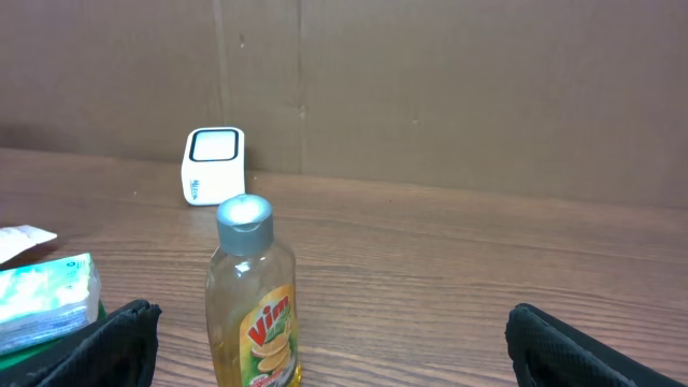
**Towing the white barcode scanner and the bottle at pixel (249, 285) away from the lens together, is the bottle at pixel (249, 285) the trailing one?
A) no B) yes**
B) yes

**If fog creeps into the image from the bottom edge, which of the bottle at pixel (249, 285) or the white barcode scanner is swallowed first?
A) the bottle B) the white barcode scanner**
A) the bottle

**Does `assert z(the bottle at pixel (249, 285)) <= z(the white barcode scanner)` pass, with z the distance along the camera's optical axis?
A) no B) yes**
B) yes

